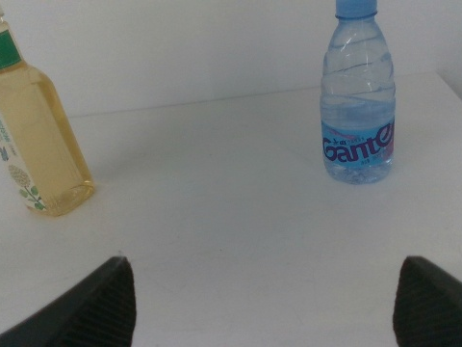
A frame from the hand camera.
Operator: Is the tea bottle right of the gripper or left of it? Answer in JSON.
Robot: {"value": "left"}
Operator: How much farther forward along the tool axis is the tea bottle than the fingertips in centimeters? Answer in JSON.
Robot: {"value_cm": 27.2}
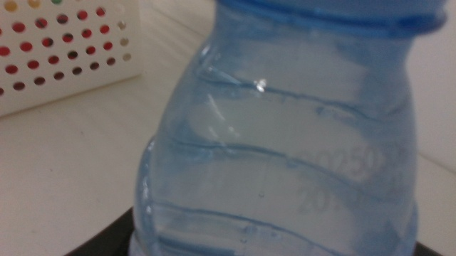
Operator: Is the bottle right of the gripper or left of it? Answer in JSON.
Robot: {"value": "right"}
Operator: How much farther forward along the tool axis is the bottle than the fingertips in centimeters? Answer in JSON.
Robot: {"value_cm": 14.6}
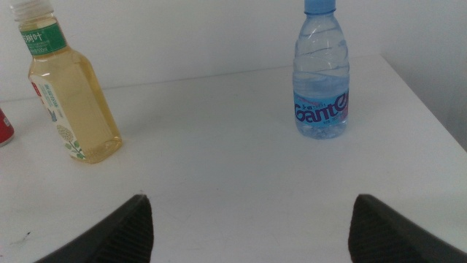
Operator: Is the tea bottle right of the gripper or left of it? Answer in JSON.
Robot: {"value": "left"}
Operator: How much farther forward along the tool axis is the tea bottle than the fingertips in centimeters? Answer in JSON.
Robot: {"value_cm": 27.3}
